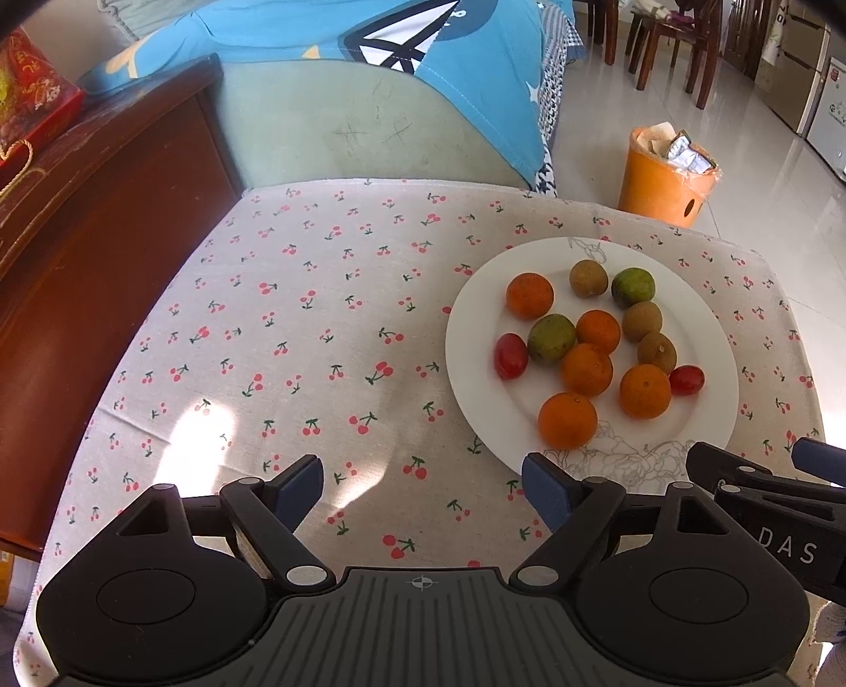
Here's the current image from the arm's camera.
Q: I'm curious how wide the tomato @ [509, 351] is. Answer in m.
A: 0.021m.
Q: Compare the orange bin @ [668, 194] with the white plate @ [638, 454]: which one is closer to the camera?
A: The white plate.
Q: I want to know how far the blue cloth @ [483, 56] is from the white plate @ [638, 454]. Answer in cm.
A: 30.2cm.
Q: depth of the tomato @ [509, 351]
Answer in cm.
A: 23.1cm.
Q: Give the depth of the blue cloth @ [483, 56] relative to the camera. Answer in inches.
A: 9.2in.
